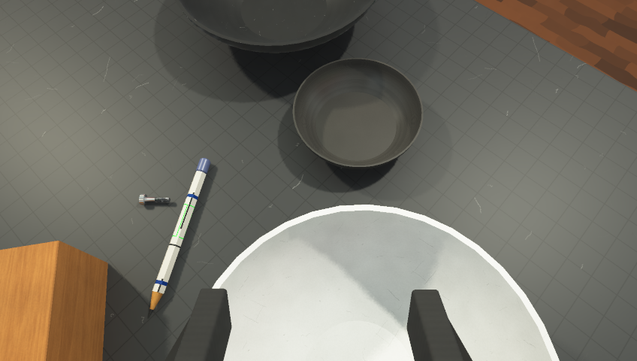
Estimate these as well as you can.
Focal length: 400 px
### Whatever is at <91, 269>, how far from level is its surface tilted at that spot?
90°

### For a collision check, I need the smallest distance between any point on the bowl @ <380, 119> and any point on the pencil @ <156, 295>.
6.6 cm

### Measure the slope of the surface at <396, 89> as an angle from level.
52°

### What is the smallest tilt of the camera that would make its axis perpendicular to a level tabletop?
25°

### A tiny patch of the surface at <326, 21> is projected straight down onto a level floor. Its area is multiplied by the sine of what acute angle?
59°

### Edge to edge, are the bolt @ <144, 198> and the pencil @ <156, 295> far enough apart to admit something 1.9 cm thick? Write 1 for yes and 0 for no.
0

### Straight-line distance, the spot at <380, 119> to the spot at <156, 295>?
19.2 cm

